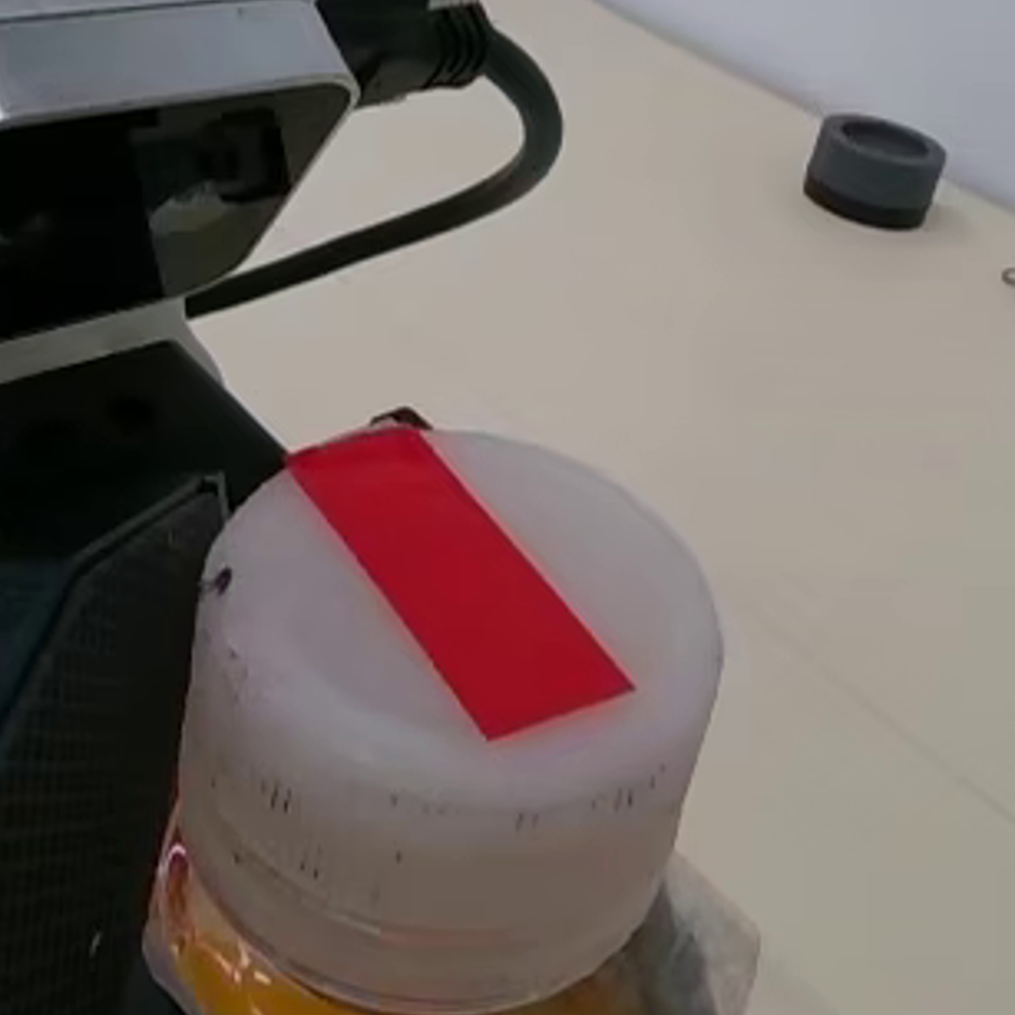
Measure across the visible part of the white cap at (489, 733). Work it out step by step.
True size ≈ 3.6 cm
Endpoints: (192, 684), (691, 767)
Size in the image = √((691 − 192)² + (767 − 684)²) = 506 px
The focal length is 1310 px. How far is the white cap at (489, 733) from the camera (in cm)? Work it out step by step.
Depth = focal length × true size ÷ size in the image = 1310 × 3.6 ÷ 506 = 9.3 cm
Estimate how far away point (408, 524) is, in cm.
9.8
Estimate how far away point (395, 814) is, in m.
0.089
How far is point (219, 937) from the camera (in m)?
0.102
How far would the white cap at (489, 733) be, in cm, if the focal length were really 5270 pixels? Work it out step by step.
Depth = focal length × true size ÷ size in the image = 5270 × 3.6 ÷ 506 = 37.5 cm
